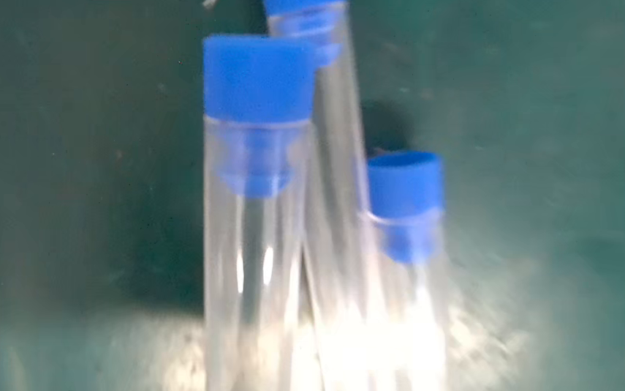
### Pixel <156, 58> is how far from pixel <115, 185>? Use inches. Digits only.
1.1

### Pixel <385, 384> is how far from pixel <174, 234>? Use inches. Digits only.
2.3

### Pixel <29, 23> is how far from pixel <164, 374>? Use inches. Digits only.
3.1

